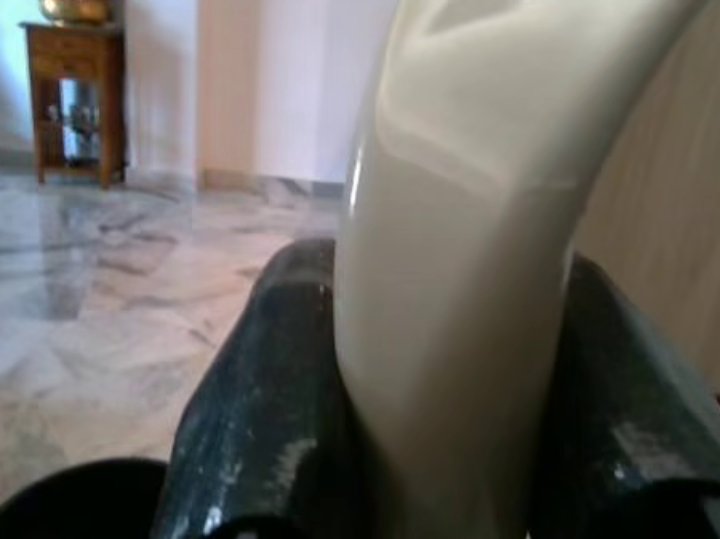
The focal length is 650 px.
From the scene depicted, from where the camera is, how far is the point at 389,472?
63 mm

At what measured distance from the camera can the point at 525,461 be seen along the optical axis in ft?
0.21

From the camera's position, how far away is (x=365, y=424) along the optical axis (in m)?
0.06

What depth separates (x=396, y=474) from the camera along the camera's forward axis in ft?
0.21

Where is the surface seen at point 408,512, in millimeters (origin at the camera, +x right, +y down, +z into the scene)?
(5, 24, 65)

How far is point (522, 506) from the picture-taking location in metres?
0.07

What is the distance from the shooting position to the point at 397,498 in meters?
0.06

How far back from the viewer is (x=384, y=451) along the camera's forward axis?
6.3 cm

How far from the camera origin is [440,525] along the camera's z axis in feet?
0.21

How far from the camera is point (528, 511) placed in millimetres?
68
